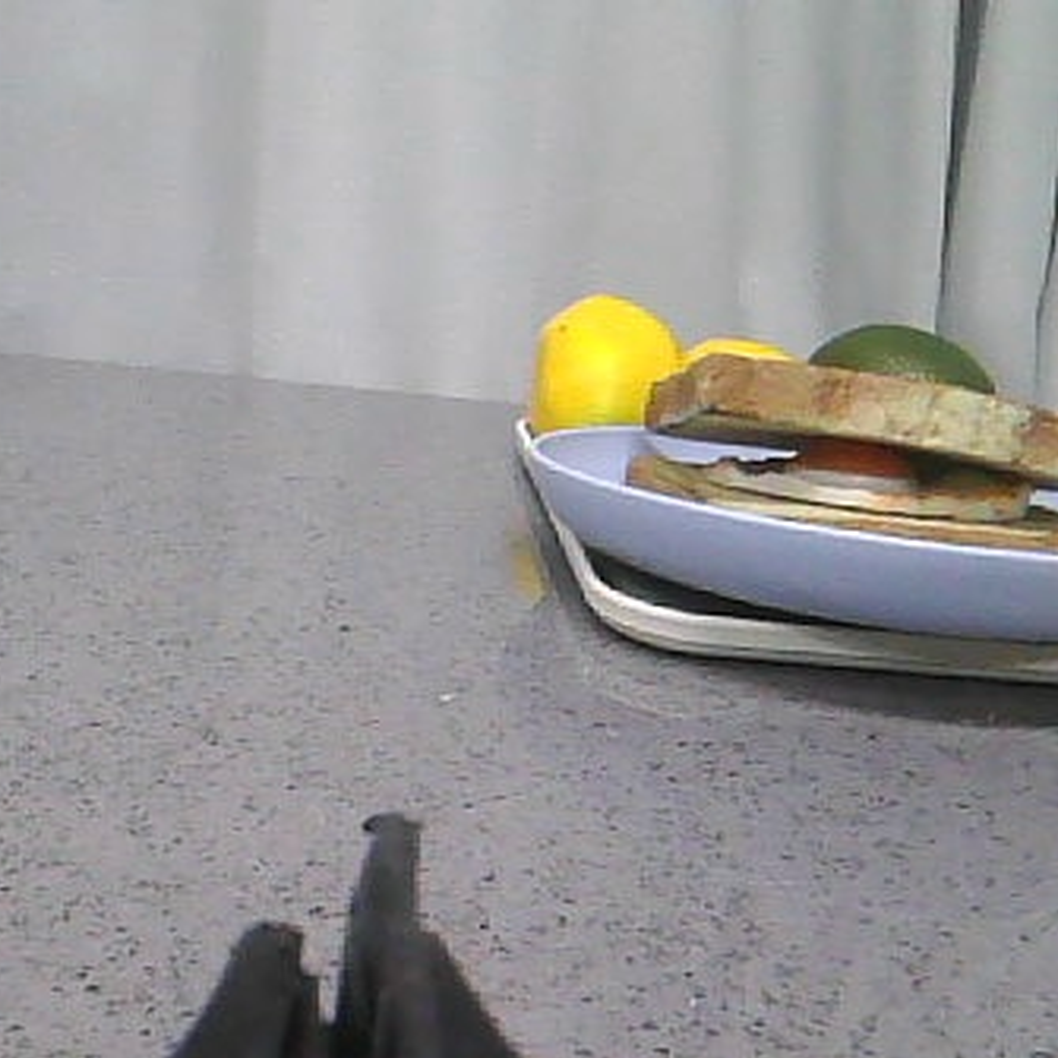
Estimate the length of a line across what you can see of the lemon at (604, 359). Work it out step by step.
Physical size ≈ 6.2 cm
Edges: (536, 367), (687, 350)
Apparent size = √((687 - 536)² + (367 - 350)²) = 152 px
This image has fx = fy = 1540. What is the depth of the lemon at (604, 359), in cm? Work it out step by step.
Depth = focal length · physical size / apparent size = 1540 · 6.2 / 152 = 62.8 cm
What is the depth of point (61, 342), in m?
0.774
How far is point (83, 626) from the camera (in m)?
0.439
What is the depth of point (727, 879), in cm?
33.8
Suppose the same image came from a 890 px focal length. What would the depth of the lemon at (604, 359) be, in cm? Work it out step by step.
Depth = focal length · physical size / apparent size = 890 · 6.2 / 152 = 36.3 cm
